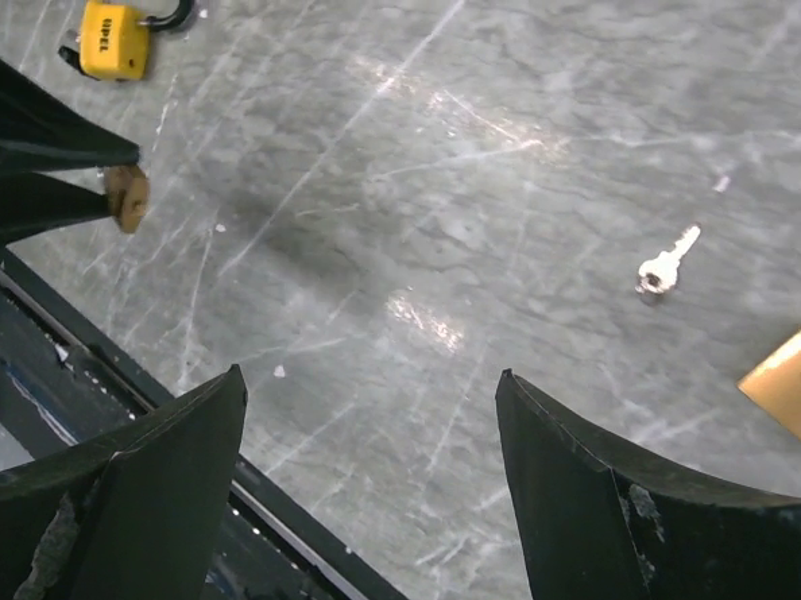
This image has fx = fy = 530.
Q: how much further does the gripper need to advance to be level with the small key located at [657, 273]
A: about 3.6 inches
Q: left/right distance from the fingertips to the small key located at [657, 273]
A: 5.1 inches right
